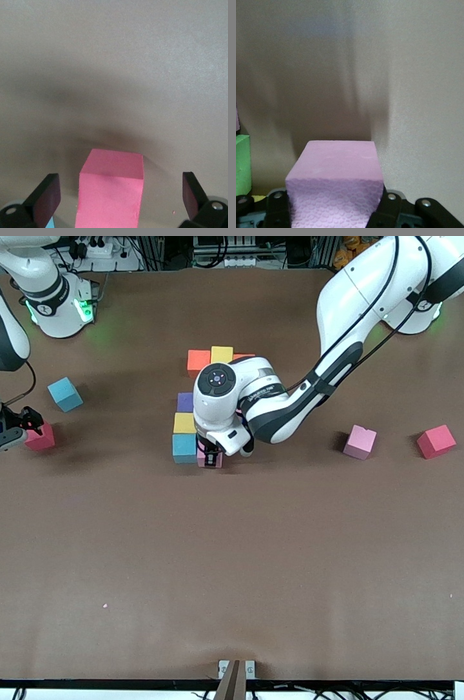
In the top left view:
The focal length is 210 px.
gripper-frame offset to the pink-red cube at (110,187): Left by 1.1 cm, down by 2.0 cm, forward by 1.6 cm.
